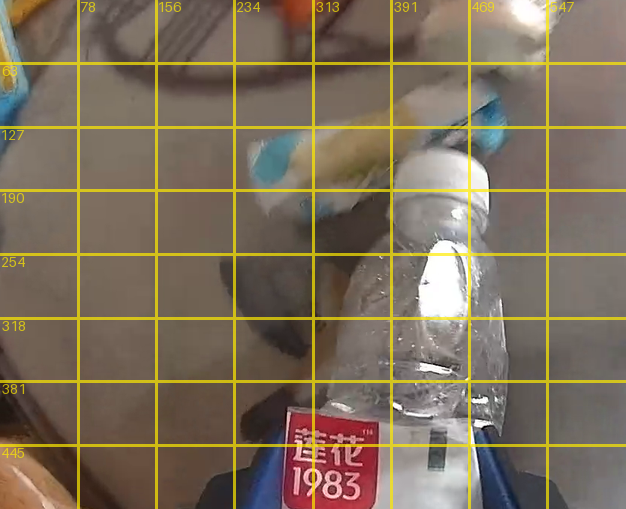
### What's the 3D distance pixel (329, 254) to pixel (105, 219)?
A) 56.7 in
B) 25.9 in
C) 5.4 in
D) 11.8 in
C)

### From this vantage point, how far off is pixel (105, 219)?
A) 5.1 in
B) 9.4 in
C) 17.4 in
B)

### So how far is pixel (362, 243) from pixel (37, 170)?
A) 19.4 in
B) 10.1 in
B)

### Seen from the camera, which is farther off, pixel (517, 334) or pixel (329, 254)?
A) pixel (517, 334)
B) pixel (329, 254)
B)

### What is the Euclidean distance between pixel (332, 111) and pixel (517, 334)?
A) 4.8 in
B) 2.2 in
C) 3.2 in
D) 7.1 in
A)

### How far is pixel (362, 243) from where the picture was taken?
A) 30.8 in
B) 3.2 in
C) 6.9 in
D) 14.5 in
C)

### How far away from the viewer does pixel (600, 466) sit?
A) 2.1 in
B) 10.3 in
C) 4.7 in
C)

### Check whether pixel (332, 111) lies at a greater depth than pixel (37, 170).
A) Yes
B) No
B)

